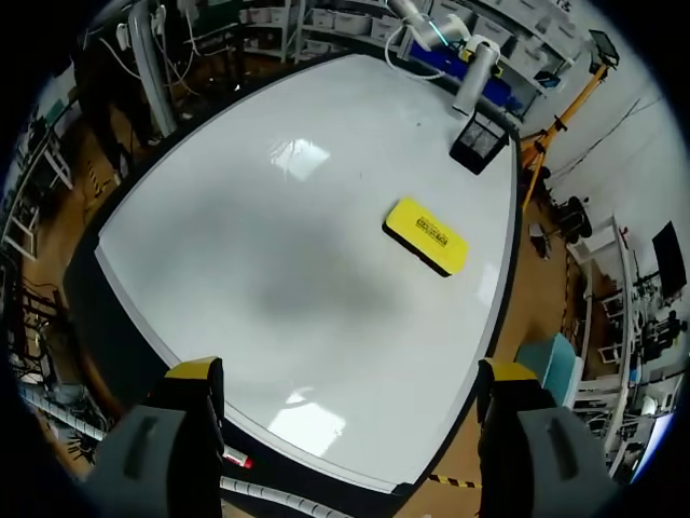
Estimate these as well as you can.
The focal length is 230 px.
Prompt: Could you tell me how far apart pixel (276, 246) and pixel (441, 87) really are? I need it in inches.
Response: 27.8

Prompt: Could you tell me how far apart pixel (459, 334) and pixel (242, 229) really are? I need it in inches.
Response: 11.6

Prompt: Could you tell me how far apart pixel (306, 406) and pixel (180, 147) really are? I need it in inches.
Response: 17.2

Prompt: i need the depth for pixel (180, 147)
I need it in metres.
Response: 0.274

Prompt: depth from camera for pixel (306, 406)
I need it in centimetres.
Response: 19.5

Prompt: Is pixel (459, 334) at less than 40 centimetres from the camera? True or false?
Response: true

